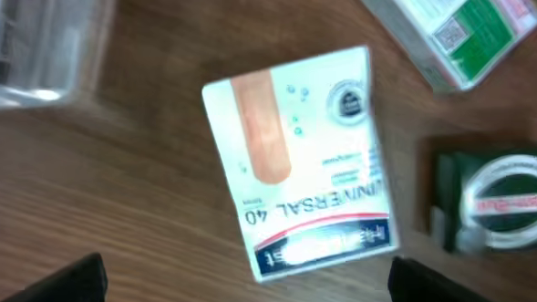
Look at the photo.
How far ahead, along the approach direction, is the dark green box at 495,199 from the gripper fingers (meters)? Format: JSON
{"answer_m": 0.070}
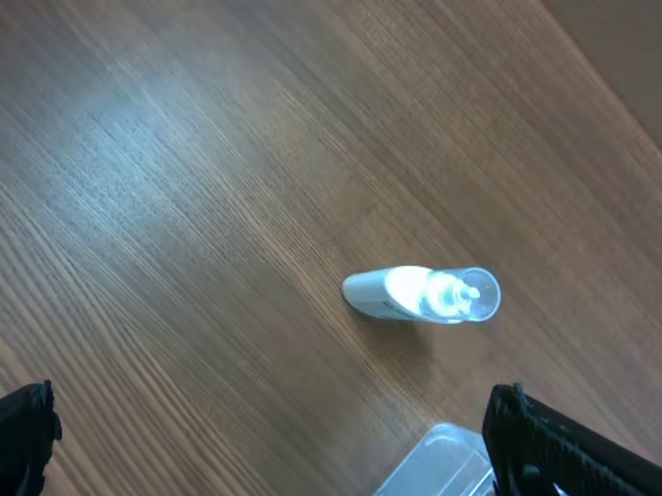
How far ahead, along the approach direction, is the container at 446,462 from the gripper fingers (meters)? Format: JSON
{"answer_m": 0.185}
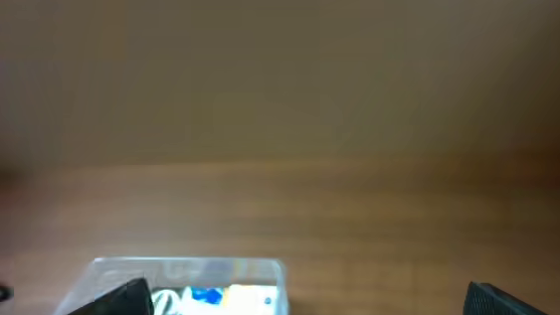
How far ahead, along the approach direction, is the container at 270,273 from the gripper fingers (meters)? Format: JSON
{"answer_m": 0.304}
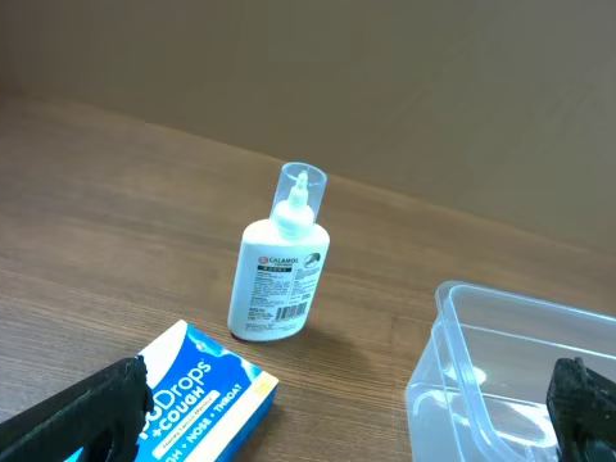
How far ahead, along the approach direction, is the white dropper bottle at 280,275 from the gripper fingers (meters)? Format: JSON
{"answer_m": 0.169}
